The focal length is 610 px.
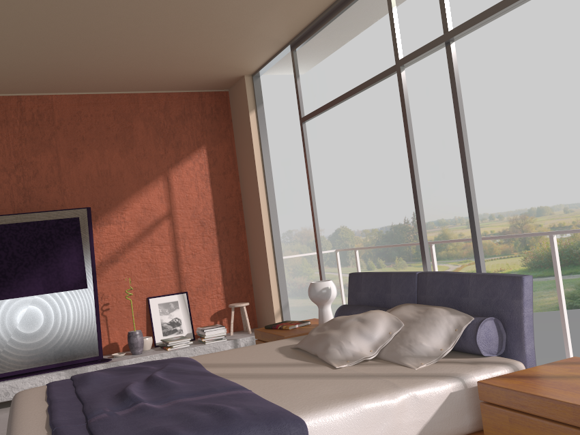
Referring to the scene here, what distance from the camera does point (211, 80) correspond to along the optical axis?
6.83m

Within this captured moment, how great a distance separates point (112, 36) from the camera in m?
5.11

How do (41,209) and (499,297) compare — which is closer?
(499,297)

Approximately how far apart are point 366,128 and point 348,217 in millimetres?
3479

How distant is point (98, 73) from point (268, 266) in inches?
106

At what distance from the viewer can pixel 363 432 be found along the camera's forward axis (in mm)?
2408

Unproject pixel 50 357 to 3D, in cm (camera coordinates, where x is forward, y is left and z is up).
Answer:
(579, 233, -136)

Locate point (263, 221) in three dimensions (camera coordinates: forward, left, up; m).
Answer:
(6.72, 0.30, -0.04)

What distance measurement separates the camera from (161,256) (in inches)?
268

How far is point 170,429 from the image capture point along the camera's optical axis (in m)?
2.20

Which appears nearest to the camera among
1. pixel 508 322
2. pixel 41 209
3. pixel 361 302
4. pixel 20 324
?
pixel 508 322

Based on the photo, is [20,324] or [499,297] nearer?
[499,297]

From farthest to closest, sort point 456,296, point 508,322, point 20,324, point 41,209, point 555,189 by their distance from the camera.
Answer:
point 555,189 > point 41,209 > point 20,324 > point 456,296 > point 508,322

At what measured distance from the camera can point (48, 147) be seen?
253 inches

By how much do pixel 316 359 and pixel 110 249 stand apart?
3880 millimetres

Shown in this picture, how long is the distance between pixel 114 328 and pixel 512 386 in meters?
5.00

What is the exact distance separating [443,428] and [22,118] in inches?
216

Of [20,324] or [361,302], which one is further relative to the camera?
[20,324]

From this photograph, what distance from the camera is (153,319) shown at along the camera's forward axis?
262 inches

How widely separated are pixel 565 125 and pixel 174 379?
21491 millimetres

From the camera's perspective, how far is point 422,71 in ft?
75.1

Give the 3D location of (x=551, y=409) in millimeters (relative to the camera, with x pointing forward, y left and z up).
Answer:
(2192, -935, -687)

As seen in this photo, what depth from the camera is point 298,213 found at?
79.1ft
